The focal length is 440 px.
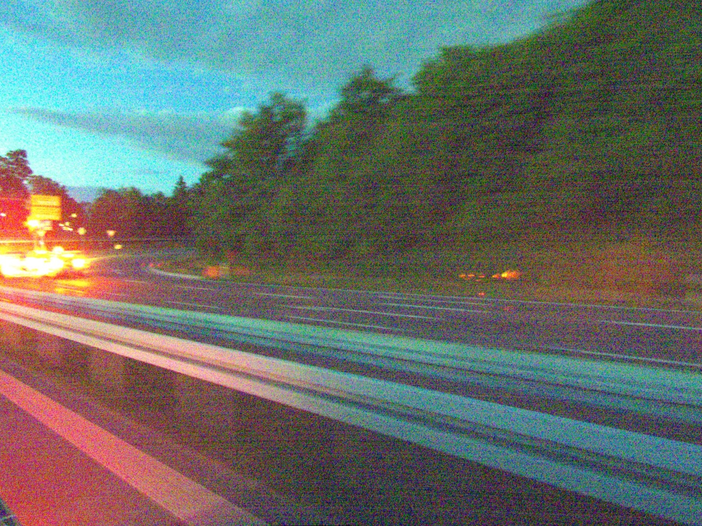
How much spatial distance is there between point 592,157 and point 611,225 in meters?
3.03

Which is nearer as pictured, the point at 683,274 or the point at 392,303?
the point at 392,303

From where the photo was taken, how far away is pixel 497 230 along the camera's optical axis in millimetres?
20913

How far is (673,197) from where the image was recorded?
1728 cm

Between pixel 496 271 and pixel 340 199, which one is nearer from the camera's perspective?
pixel 496 271

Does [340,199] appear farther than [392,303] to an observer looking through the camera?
Yes

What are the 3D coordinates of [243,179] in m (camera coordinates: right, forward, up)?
(-8.99, 36.01, 6.76)

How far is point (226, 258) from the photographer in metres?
36.4

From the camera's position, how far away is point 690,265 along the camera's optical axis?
1552cm

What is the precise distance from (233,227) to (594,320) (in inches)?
1182

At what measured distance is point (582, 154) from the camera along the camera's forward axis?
18.8m

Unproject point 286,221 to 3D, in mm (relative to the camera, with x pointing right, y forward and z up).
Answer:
(-4105, 27285, 2531)

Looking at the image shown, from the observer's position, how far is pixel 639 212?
1822 centimetres

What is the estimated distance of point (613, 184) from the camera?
59.8ft

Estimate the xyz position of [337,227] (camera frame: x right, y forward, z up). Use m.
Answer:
(-0.80, 25.21, 2.00)

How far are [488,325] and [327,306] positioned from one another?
16.3 feet

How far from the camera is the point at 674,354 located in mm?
6377

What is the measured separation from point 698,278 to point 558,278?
159 inches

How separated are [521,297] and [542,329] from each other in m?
7.27

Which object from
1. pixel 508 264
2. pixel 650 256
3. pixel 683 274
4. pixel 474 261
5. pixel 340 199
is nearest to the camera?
pixel 683 274

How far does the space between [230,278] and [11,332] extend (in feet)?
61.5

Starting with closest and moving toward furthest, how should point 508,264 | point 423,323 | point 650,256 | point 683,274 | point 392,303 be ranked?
1. point 423,323
2. point 392,303
3. point 683,274
4. point 650,256
5. point 508,264

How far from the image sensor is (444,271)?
20.8 metres
